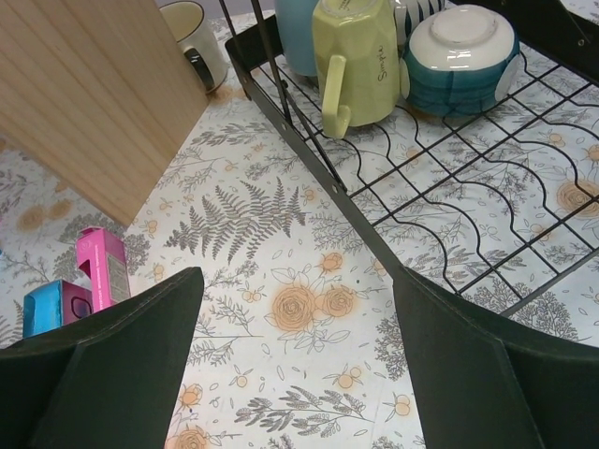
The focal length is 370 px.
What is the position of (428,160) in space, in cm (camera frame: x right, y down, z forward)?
(13.1, -7.0, 37.5)

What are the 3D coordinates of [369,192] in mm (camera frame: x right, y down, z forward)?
(70, -37, 374)

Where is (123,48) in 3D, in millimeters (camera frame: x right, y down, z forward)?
(-172, -176, 354)

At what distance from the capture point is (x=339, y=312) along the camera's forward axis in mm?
327

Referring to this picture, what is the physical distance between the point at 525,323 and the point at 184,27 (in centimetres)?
48.0

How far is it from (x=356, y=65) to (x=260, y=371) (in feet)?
0.92

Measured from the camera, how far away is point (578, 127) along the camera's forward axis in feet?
1.14

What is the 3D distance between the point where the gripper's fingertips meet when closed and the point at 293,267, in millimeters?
208

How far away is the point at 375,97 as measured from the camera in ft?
1.17

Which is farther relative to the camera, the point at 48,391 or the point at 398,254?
the point at 398,254

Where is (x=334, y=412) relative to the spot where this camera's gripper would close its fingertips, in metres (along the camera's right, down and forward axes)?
(0.029, 0.127, 0.141)

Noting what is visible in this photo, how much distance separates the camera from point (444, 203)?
1.139ft

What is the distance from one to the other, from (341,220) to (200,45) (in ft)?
0.90

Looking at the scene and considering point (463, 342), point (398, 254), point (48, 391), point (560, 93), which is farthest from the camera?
point (560, 93)

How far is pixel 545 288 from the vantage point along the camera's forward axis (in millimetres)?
294

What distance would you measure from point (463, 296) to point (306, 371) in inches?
5.80

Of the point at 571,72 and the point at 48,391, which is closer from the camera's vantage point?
the point at 48,391

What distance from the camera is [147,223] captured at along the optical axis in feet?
1.37

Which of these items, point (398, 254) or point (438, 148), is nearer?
point (398, 254)

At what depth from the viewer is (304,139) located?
395mm

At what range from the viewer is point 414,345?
121 mm

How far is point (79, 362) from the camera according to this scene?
0.07 meters

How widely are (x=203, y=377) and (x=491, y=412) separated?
0.971 ft

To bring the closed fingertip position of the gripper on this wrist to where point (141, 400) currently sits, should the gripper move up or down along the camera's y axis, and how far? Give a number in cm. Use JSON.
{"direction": "down", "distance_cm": 2.5}

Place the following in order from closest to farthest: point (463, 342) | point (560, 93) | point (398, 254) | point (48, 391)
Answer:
1. point (48, 391)
2. point (463, 342)
3. point (398, 254)
4. point (560, 93)

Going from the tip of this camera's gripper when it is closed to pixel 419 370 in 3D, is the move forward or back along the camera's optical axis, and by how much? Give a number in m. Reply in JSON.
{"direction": "back", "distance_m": 0.033}

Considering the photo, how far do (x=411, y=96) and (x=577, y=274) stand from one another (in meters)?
0.22
